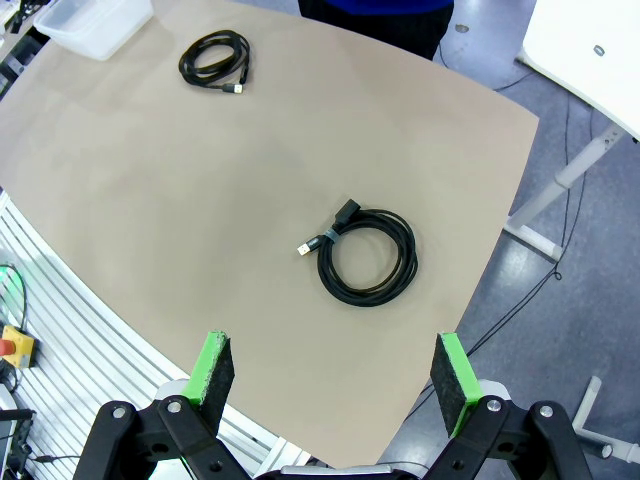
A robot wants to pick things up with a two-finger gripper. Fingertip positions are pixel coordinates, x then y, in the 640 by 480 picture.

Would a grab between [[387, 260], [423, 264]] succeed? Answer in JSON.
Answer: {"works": true}

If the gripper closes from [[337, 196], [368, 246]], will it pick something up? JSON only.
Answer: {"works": true}

